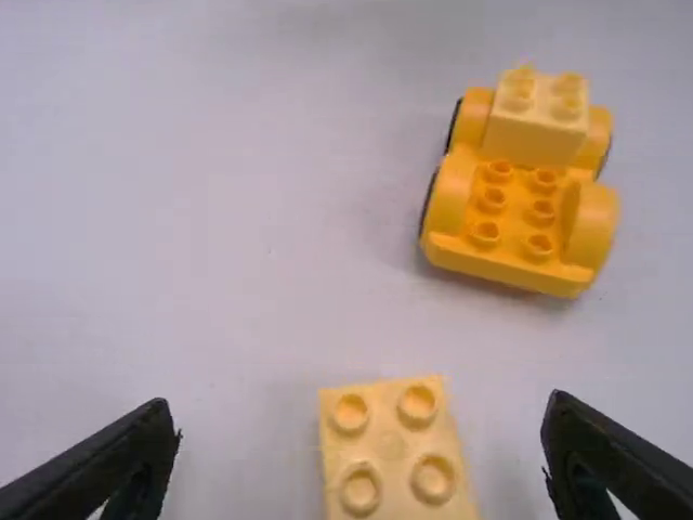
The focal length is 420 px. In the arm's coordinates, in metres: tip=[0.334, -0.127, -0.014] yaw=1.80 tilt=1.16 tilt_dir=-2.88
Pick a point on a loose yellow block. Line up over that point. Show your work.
Loose yellow block: at (395, 449)
Spot straight below the gripper: (359, 427)
Offset right in the picture ≈ 0.008 m
Offset up in the picture ≈ -0.004 m
Picture right, in the arm's axes = (cos(yaw), sin(yaw)) = (cos(1.80), sin(1.80)) = (-0.227, 0.974)
Picture up, in the arm's axes = (-sin(yaw), cos(yaw)) = (-0.974, -0.227)
Move = offset right × picture right + offset up × picture up = 0.008 × (-0.227, 0.974) + (-0.004) × (-0.974, -0.227) = (0.002, 0.009) m
New position = tip + move = (0.334, -0.127) + (0.002, 0.009) = (0.336, -0.118) m
Distance to move = √(0.002² + 0.009²) = 0.009 m
Already lined up (within 0.02 m)? 0.009 < 0.02, so yes
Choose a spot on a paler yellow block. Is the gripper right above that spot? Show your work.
Paler yellow block: at (538, 130)
Spot straight below the gripper: (359, 427)
Offset right in the picture ≈ 0.063 m
Offset up in the picture ≈ 0.093 m
Picture right, in the arm's axes = (cos(yaw), sin(yaw)) = (cos(1.80), sin(1.80)) = (-0.227, 0.974)
Picture up, in the arm's axes = (-sin(yaw), cos(yaw)) = (-0.974, -0.227)
Move = offset right × picture right + offset up × picture up = 0.063 × (-0.227, 0.974) + 0.093 × (-0.974, -0.227) = (-0.105, 0.040) m
New position = tip + move = (0.334, -0.127) + (-0.105, 0.040) = (0.229, -0.087) m
Distance to move = √((-0.105)² + 0.040²) = 0.112 m
Lined up (within 0.02 m)? 0.112 ≥ 0.02, so no
